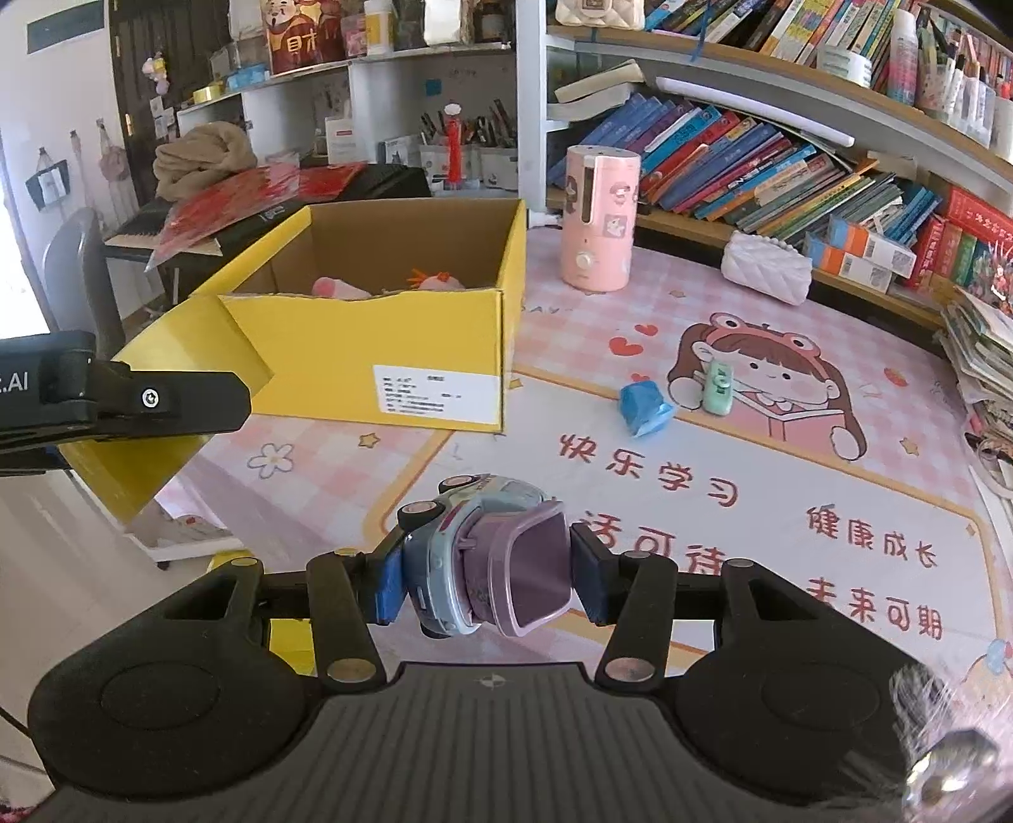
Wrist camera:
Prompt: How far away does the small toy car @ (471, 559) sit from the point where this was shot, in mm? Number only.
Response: 114

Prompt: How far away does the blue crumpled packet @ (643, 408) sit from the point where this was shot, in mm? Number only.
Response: 347

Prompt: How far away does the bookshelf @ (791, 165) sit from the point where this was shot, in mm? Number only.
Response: 521

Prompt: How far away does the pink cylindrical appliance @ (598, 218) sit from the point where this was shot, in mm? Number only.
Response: 469

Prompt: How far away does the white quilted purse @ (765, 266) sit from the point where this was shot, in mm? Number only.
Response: 508

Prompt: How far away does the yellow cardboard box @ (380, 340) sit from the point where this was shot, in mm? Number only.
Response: 308

